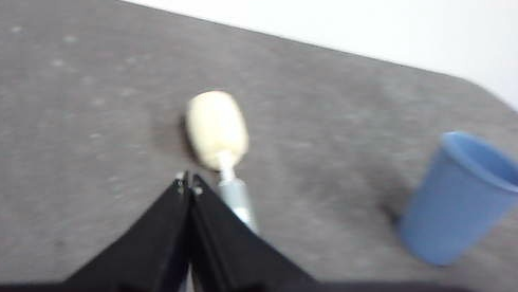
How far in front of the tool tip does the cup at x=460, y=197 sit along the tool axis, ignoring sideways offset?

To be level with the cup at x=460, y=197, the gripper must still advance 25.6 centimeters.

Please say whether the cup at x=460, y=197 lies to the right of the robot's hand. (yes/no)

Yes.

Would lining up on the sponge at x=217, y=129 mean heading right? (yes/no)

Yes.

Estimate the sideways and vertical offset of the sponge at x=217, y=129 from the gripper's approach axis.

The sideways and vertical offset from the gripper's axis to the sponge at x=217, y=129 is 2.6 centimeters to the right and 12.0 centimeters down.

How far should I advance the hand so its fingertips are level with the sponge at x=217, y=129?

The sponge at x=217, y=129 lies ahead of the gripper tips, along the gripper axis, by 30.8 centimeters.

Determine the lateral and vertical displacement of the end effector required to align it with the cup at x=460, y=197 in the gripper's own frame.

In the tool frame, pointing the fingers straight at the cup at x=460, y=197 calls for a shift of 23.5 centimeters to the right and 16.0 centimeters down.

